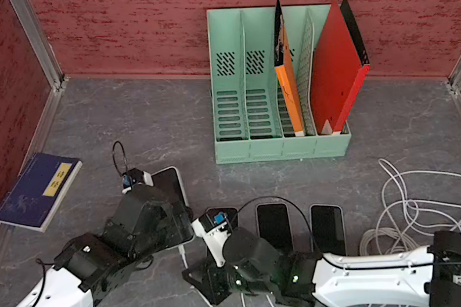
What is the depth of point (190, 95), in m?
1.192
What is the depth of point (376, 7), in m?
1.082
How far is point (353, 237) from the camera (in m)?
0.927
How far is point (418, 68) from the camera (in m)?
1.251
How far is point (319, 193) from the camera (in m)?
1.006
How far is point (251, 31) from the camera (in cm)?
104.3
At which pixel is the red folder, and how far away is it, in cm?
(337, 91), 92.5 cm
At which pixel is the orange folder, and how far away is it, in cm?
(283, 64), 82.9 cm
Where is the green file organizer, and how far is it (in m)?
(252, 123), 1.128 m
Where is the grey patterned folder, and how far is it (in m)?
(308, 33), 1.049 m
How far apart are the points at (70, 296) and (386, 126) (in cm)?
88.9
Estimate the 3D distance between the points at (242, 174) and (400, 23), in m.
0.584
